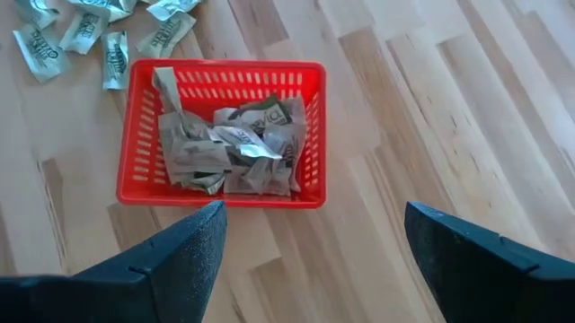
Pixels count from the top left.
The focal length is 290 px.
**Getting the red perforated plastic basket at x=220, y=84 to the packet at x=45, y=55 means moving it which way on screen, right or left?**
left

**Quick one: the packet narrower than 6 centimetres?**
Yes.

